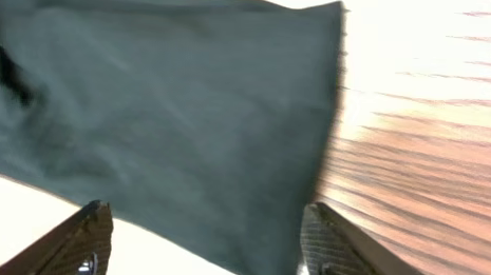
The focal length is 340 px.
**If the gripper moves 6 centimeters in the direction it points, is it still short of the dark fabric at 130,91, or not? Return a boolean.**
true

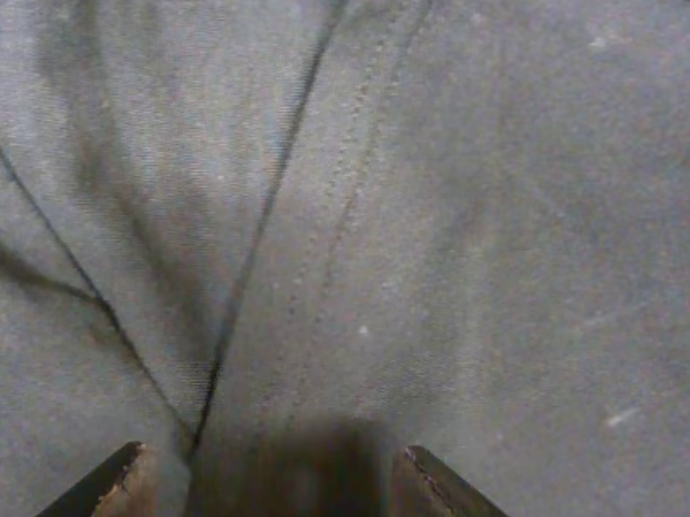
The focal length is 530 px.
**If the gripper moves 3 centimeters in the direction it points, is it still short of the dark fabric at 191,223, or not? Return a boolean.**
true

